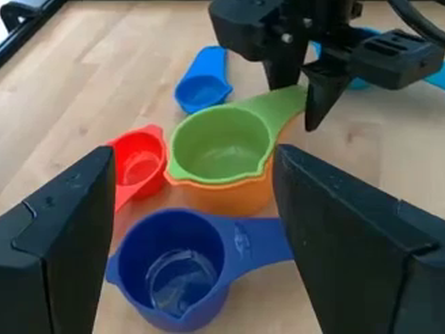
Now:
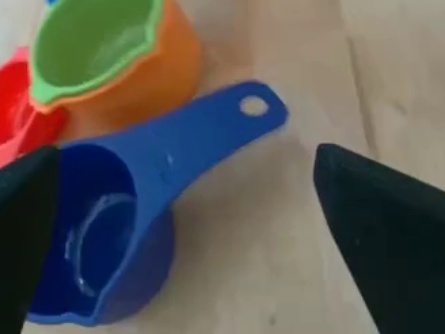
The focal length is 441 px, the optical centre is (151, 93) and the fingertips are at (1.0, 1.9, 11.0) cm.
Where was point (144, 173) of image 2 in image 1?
[233, 249]
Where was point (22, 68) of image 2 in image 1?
[147, 140]
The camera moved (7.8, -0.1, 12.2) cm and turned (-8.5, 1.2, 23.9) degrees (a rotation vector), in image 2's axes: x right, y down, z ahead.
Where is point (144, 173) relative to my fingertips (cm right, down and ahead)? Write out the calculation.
Match in image 1: (233, 249)
Lens distortion: small
Without the rotation = (233, 249) rotated by (8.5, -1.2, -23.9) degrees = (262, 138)
Disparity in x = 262 − 144 = 118 px
Pixels from centre = 262 − 151 = 111 px
Depth = (focal length × move right − pixels from centre × move ahead) / disparity = (441 × 7.8 − 111 × 12.2) / 118 = (3439.8 − 1354.2) / 118 = 2085.6 / 118 = 17.7 cm
Right of the camera = (x − centre x) × depth / focal length = (144 − 151) × 17.7 / 441 = -0.3 cm
Down from the camera = (y − centre y) × depth / focal length = (173 − 93) × 17.7 / 441 = 3.2 cm
Offset = (right, down, depth) − fingertips = (-0.3, 3.2, 17.7) − (1.0, 1.9, 11.0) = (-1.3, 1.3, 6.7) cm
Between the fingers? no
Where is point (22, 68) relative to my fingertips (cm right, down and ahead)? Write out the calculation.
Match in image 1: (147, 140)
Lens distortion: small
Without the rotation = (147, 140) rotated by (8.5, -1.2, -23.9) degrees = (144, 76)
Disparity in x = 144 − 22 = 122 px
Pixels from centre = 144 − 151 = -7 px
Depth = (focal length × move right − pixels from centre × move ahead) / disparity = (441 × 7.8 − (-7) × 12.2) / 122 = (3439.8 − (-85.4)) / 122 = 3525.2 / 122 = 28.9 cm
Right of the camera = (x − centre x) × depth / focal length = (22 − 151) × 28.9 / 441 = -8.5 cm
Down from the camera = (y − centre y) × depth / focal length = (68 − 93) × 28.9 / 441 = -1.6 cm
Offset = (right, down, depth) − fingertips = (-8.5, -1.6, 28.9) − (1.0, 1.9, 11.0) = (-9.5, -3.5, 17.9) cm
Between the fingers? no
